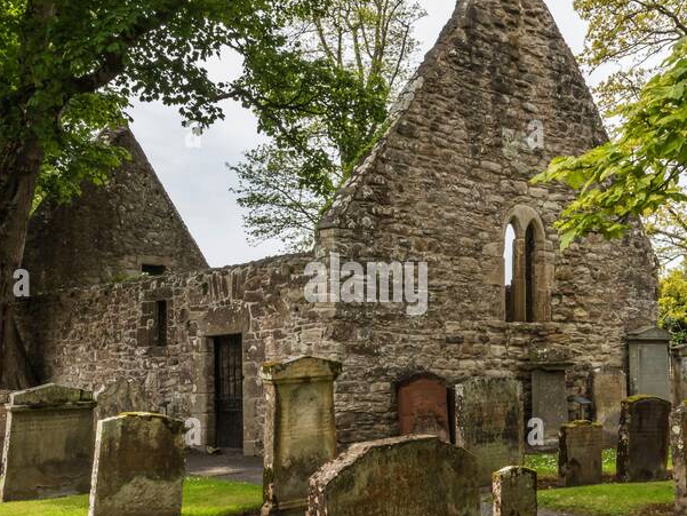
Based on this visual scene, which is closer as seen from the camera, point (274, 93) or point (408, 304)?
point (408, 304)

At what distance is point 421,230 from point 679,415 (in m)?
6.58

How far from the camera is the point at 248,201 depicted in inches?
1116

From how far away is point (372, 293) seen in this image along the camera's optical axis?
1410 cm

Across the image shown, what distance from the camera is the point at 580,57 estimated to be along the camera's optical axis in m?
24.1

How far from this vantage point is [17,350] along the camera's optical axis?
1740 centimetres

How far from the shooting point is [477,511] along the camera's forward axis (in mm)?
4717

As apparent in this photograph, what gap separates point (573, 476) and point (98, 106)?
13.7 metres

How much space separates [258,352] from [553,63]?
883 centimetres

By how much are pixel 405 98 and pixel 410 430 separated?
6004 millimetres

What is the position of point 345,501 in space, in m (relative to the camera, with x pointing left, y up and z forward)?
(-0.01, -1.28, 4.22)

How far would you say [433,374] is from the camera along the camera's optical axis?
1462 cm

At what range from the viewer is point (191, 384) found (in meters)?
16.4

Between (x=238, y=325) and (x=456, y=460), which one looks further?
(x=238, y=325)

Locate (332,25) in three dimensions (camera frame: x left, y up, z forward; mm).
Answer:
(348, 7489, 27845)

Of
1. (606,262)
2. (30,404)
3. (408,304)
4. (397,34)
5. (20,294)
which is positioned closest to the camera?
(30,404)

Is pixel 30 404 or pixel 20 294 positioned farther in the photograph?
pixel 20 294

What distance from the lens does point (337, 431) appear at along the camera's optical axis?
13.2 meters

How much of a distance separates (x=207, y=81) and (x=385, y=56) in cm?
1332

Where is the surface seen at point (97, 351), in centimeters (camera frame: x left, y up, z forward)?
(566, -219, 1909)

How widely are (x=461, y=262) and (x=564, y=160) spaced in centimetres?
1084

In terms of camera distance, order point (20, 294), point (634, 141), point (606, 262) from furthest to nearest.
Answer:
1. point (20, 294)
2. point (606, 262)
3. point (634, 141)

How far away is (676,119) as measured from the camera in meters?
4.15
